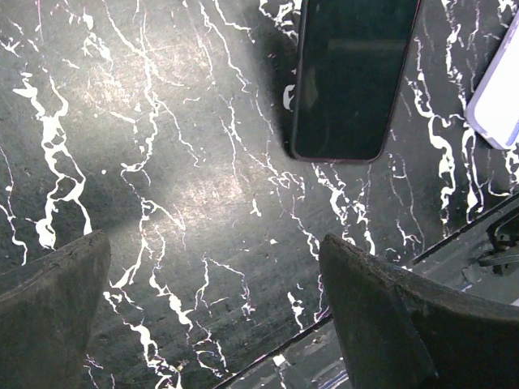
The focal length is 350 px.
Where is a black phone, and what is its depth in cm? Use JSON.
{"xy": [355, 32], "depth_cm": 23.1}
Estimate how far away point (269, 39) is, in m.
0.279
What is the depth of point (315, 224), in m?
0.318
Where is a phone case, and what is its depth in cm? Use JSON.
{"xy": [501, 107], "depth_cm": 37.5}
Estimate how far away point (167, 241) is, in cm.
27.2
